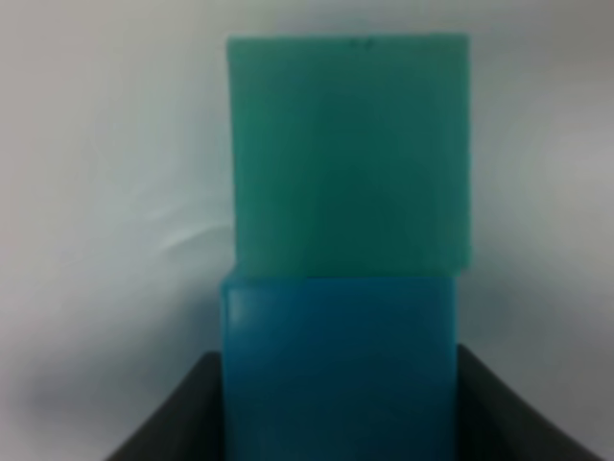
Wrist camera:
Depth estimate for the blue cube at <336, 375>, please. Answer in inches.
Close to 3.9 in.
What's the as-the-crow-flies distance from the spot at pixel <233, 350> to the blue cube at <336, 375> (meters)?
It comes to 0.018 m.
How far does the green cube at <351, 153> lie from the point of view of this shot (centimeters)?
Somewhere near 9.6 cm.
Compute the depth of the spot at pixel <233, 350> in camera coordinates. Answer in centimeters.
It's 9.9 cm away.
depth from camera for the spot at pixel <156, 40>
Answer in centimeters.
Depth: 12.8 cm.
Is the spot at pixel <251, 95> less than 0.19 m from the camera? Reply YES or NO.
YES.
